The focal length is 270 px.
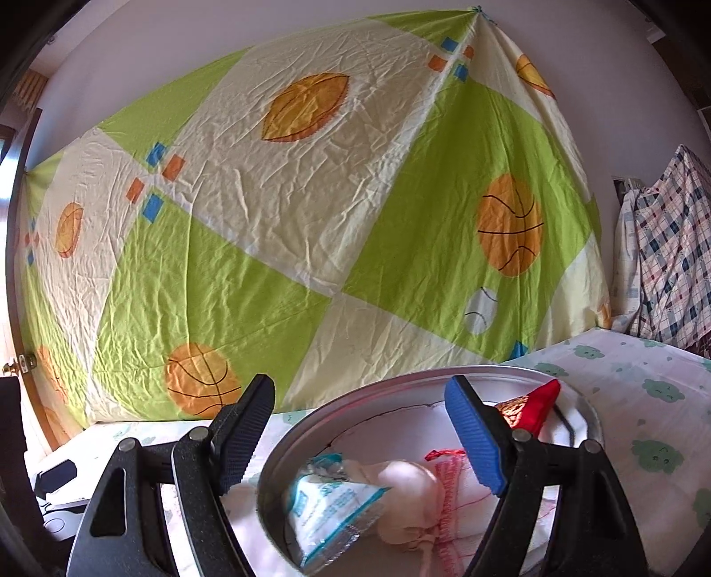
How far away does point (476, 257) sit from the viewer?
1.261 feet

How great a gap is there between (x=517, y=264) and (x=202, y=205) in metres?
0.493

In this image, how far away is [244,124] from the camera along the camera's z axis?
1.055 ft

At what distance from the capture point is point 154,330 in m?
0.352

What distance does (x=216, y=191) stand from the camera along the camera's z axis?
332mm

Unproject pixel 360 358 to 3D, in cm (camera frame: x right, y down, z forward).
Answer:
(0.2, 8.0, 40.9)

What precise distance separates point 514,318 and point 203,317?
0.485 m

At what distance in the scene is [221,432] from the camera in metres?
0.074

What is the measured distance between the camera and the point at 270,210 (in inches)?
13.47

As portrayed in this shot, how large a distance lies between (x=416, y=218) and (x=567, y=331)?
1.174 ft

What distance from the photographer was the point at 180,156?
0.319 metres

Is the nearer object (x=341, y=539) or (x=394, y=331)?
(x=341, y=539)

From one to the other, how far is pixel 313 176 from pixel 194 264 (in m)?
0.213

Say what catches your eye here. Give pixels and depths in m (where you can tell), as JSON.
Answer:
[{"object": "red pouch", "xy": [539, 405], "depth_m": 0.152}, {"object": "tin", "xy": [285, 438], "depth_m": 0.222}, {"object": "plaid cloth", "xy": [663, 256]}, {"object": "white pouch", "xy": [408, 497], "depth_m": 0.149}, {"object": "swab bag", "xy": [333, 511], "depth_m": 0.115}]

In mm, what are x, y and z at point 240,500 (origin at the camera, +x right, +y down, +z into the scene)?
(-125, 206, 215)

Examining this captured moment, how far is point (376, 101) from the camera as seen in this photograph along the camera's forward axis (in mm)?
329

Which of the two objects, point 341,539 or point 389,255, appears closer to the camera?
point 341,539

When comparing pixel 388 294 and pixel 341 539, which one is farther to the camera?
pixel 388 294
